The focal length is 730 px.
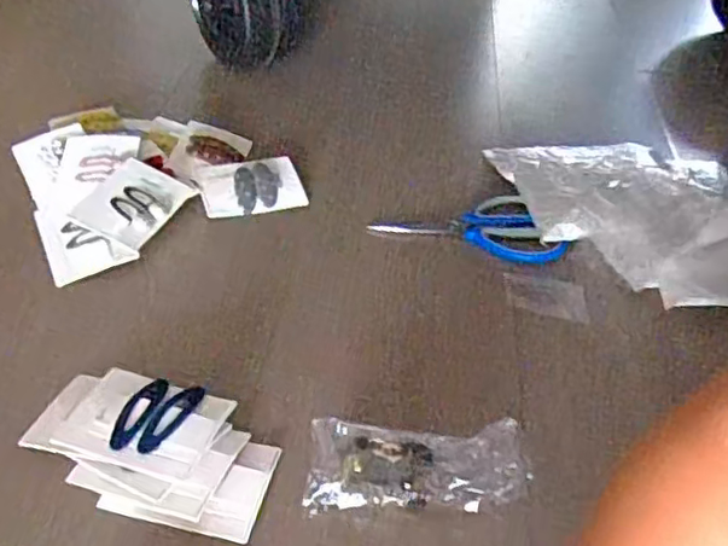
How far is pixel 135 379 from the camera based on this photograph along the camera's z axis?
536 millimetres

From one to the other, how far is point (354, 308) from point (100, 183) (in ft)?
0.929

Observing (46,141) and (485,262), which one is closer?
(485,262)

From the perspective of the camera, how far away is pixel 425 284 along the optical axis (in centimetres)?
67.2

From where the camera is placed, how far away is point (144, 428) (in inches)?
19.56

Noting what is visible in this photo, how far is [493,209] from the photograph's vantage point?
0.743m

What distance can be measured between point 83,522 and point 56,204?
342 millimetres

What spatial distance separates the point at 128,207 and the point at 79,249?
0.061m

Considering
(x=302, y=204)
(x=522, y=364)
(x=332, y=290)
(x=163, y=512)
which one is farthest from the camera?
(x=302, y=204)

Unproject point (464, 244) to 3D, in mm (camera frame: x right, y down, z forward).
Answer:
(97, -27, 706)

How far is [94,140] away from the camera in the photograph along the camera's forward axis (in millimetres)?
771

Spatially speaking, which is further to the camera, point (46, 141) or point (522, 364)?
point (46, 141)

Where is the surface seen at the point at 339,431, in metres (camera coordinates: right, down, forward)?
(-0.017, 0.110, 0.508)

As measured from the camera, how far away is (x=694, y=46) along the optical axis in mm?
1175

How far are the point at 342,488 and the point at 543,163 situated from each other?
0.433 metres

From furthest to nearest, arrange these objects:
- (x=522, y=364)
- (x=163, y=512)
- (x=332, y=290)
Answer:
1. (x=332, y=290)
2. (x=522, y=364)
3. (x=163, y=512)

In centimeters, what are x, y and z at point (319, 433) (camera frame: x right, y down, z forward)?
(-3.1, 11.1, 50.8)

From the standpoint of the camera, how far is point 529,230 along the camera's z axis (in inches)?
28.08

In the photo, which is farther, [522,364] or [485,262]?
[485,262]

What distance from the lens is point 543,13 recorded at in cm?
122.9

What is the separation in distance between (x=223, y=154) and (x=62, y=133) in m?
0.172

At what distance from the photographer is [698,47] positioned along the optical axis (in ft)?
3.845

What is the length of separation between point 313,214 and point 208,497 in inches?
13.41
